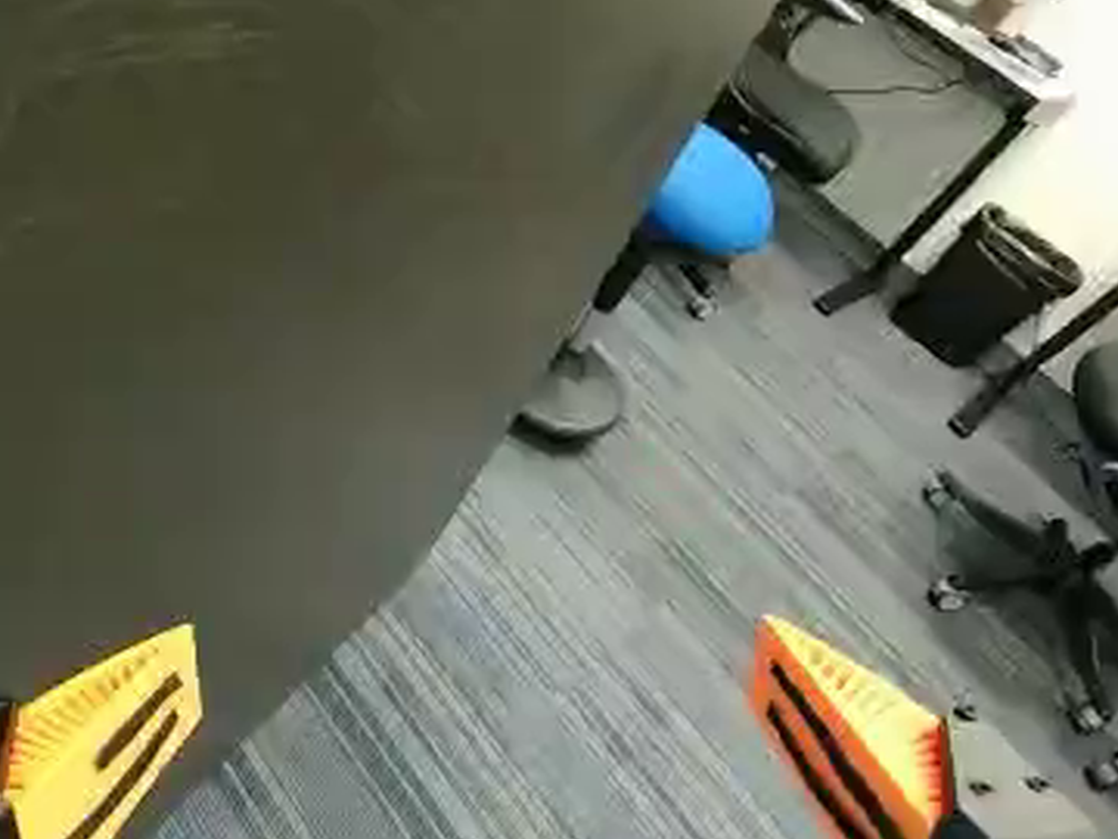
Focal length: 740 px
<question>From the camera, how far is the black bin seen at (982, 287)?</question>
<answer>About 2.34 metres.</answer>
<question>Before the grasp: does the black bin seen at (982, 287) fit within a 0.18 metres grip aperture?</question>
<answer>No.</answer>
